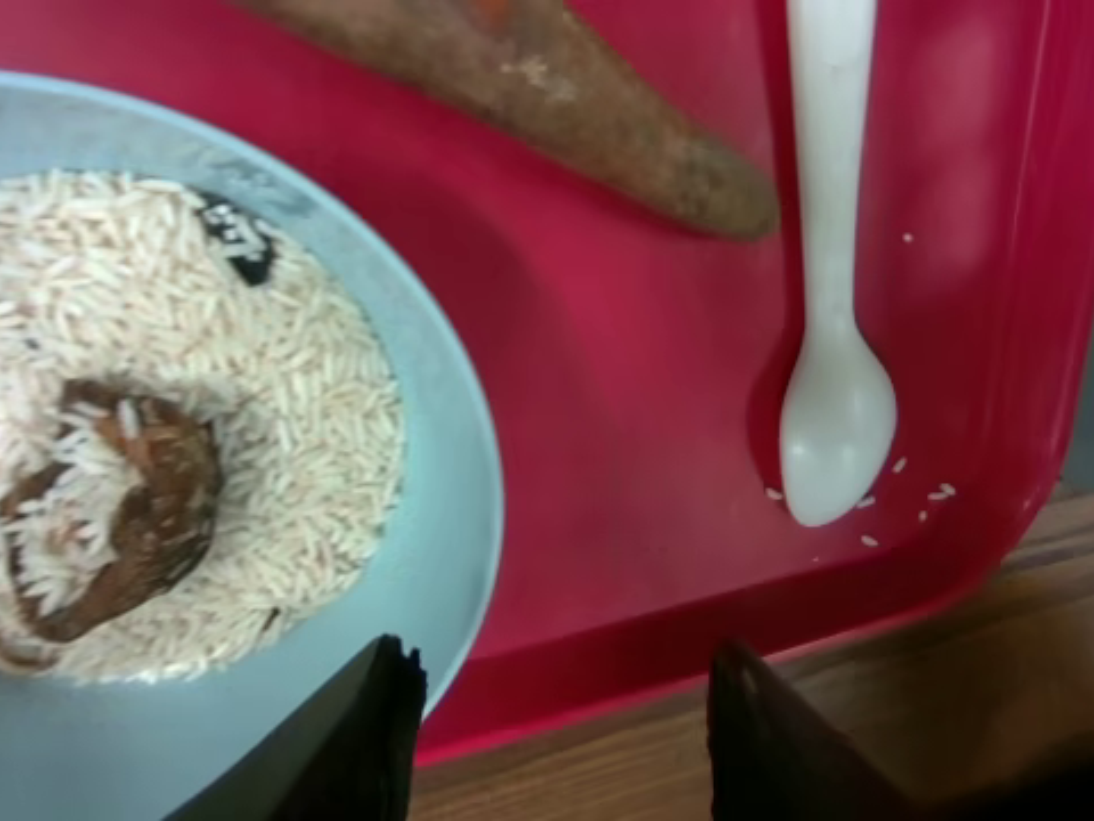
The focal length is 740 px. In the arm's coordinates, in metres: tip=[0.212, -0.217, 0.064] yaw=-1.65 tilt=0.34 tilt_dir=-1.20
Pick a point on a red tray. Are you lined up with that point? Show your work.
Red tray: pixel (632, 457)
Spot straight below the gripper: (457, 466)
Gap right in the picture ≈ 0.041 m
Gap up in the picture ≈ -0.003 m
Picture right, in the arm's axes = (cos(yaw), sin(yaw)) = (cos(-1.65), sin(-1.65)) = (-0.079, -0.997)
Picture up, in the arm's axes = (-sin(yaw), cos(yaw)) = (0.997, -0.079)
Move = gap right · picture right + gap up · picture up = 0.041 · (-0.079, -0.997) + (-0.003) · (0.997, -0.079) = (-0.006, -0.041) m
Target = tip + move = (0.212, -0.217) + (-0.006, -0.041) = (0.206, -0.258) m
Length of the move = √((-0.006)² + (-0.041)²) = 0.041 m
Lined up (within 0.02 m)? 0.041 ≥ 0.02, so no
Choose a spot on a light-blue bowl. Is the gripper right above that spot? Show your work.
Light-blue bowl: pixel (438, 491)
Spot straight below the gripper: (457, 466)
Gap right in the picture ≈ -0.007 m
Gap up in the picture ≈ 0.005 m, ignoring height (the point only appears below the landing spot because of the viewpoint)
Picture right, in the arm's axes = (cos(yaw), sin(yaw)) = (cos(-1.65), sin(-1.65)) = (-0.079, -0.997)
Picture up, in the arm's axes = (-sin(yaw), cos(yaw)) = (0.997, -0.079)
Move = gap right · picture right + gap up · picture up = -0.007 · (-0.079, -0.997) + 0.005 · (0.997, -0.079) = (0.006, 0.007) m
Target = tip + move = (0.212, -0.217) + (0.006, 0.007) = (0.218, -0.210) m
Length of the move = √(0.006² + 0.007²) = 0.009 m
Lined up (within 0.02 m)? 0.009 < 0.02, so yes
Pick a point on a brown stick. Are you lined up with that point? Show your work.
Brown stick: pixel (564, 92)
Spot straight below the gripper: (457, 466)
Gap right in the picture ≈ 0.015 m
Gap up in the picture ≈ 0.074 m
Picture right, in the arm's axes = (cos(yaw), sin(yaw)) = (cos(-1.65), sin(-1.65)) = (-0.079, -0.997)
Picture up, in the arm's axes = (-sin(yaw), cos(yaw)) = (0.997, -0.079)
Move = gap right · picture right + gap up · picture up = 0.015 · (-0.079, -0.997) + 0.074 · (0.997, -0.079) = (0.073, -0.021) m
Target = tip + move = (0.212, -0.217) + (0.073, -0.021) = (0.285, -0.238) m
Length of the move = √(0.073² + (-0.021)²) = 0.076 m
Lined up (within 0.02 m)? 0.076 ≥ 0.02, so no
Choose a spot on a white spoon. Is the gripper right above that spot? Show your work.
White spoon: pixel (837, 343)
Spot straight below the gripper: (457, 466)
Gap right in the picture ≈ 0.089 m
Gap up in the picture ≈ 0.024 m
Picture right, in the arm's axes = (cos(yaw), sin(yaw)) = (cos(-1.65), sin(-1.65)) = (-0.079, -0.997)
Picture up, in the arm's axes = (-sin(yaw), cos(yaw)) = (0.997, -0.079)
Move = gap right · picture right + gap up · picture up = 0.089 · (-0.079, -0.997) + 0.024 · (0.997, -0.079) = (0.017, -0.091) m
Target = tip + move = (0.212, -0.217) + (0.017, -0.091) = (0.229, -0.308) m
Length of the move = √(0.017² + (-0.091)²) = 0.093 m
Lined up (within 0.02 m)? 0.093 ≥ 0.02, so no
